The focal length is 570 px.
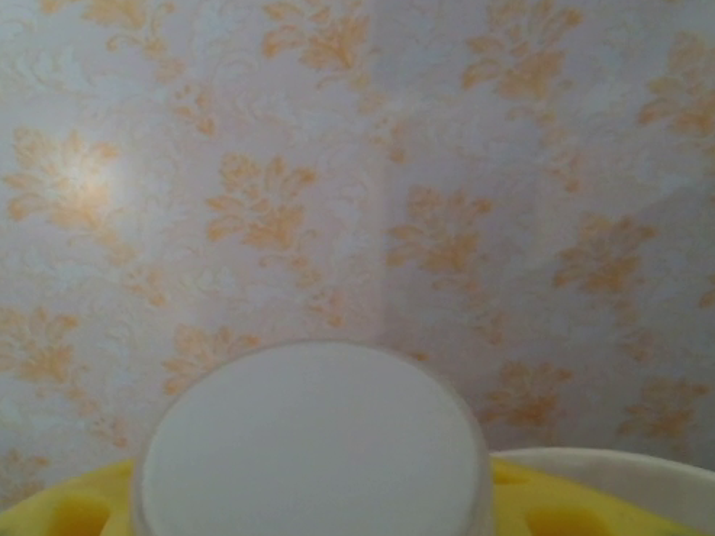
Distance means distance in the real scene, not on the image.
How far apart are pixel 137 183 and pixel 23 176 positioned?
51 millimetres

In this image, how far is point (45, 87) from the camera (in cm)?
24.0

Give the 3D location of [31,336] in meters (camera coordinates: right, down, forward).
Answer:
(-0.170, 0.036, 0.285)

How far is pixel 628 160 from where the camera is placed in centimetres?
29.6

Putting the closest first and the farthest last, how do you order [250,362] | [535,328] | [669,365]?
[250,362] < [535,328] < [669,365]

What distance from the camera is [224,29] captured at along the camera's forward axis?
24.2 centimetres

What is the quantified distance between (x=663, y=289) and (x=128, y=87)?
0.996ft

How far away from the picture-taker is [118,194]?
26.4 centimetres

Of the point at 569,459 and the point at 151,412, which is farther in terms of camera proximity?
the point at 151,412

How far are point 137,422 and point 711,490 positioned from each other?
0.271 meters

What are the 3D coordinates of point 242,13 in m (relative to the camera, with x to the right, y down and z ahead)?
(-0.050, -0.110, 0.241)

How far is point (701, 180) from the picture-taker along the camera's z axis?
0.306 m

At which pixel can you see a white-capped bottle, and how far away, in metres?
(313, 478), 0.055 metres

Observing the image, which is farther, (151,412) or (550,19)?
(151,412)

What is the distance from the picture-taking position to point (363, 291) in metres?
0.303

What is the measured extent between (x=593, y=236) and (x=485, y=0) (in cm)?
13.7

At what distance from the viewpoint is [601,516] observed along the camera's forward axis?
0.068 metres

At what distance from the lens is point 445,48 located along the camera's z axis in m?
0.260
